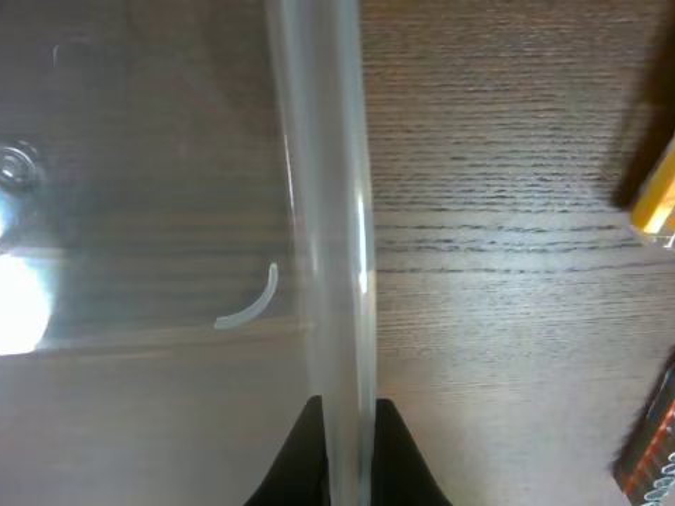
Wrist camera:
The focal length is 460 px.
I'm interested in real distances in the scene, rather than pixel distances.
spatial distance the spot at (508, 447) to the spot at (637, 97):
20.1 centimeters
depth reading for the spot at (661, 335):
21.6 centimeters
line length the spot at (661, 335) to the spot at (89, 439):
28.7 centimeters
